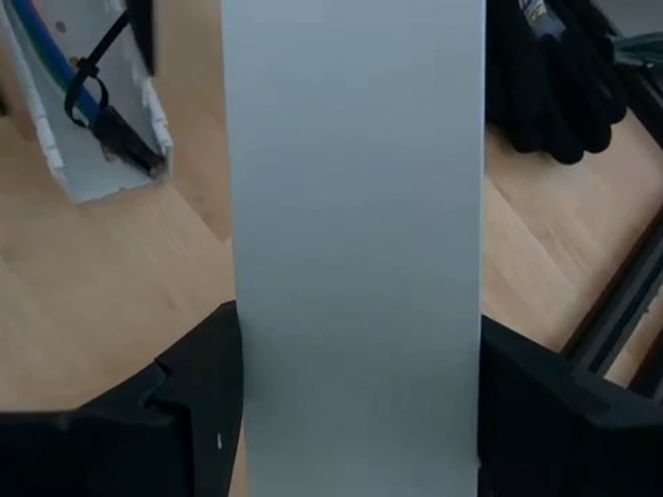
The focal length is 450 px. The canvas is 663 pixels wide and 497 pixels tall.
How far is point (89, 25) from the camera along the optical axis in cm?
24.4

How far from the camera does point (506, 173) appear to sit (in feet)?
1.092

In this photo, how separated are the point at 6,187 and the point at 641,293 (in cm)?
40.8

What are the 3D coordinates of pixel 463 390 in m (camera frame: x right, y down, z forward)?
(0.026, 0.028, 0.090)

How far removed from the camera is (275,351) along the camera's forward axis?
0.092 meters

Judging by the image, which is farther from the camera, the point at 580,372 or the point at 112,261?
the point at 112,261

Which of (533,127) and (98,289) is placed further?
(533,127)

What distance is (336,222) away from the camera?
0.290ft

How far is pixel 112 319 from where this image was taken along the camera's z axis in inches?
8.55

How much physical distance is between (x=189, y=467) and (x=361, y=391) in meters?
0.039

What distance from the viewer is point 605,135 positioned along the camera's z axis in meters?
0.345

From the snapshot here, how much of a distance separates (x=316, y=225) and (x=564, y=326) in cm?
29.0

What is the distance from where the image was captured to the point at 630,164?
0.384 metres

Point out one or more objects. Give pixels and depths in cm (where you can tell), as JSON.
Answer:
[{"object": "cables", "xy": [61, 58]}, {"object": "white strip", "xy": [352, 207], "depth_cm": 8.8}]

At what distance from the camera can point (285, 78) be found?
8.5 cm

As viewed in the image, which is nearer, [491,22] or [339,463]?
[339,463]

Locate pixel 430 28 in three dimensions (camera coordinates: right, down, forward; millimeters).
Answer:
(18, -40, 83)

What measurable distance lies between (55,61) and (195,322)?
0.156 m
